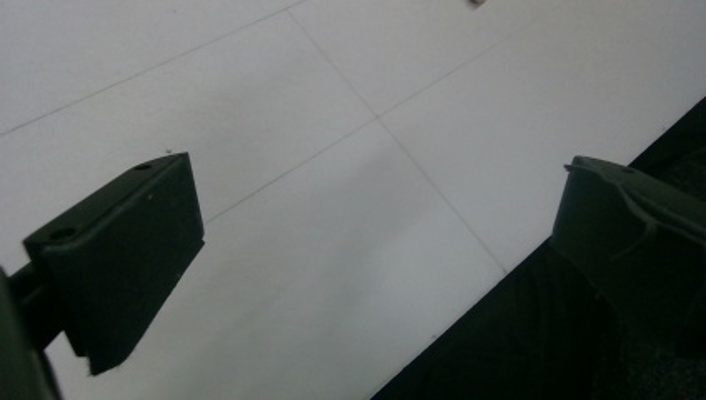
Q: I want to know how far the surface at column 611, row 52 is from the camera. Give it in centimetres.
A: Looks like 24.0 centimetres.
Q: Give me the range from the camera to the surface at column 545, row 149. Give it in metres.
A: Close to 0.206 metres.
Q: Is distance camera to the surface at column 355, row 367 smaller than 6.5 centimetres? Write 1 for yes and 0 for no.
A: 0
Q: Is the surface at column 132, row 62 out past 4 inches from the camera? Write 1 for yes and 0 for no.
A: 1
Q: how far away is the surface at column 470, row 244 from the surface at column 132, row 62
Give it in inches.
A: They're about 8.0 inches apart.
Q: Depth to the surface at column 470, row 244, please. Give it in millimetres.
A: It's about 181 millimetres away.
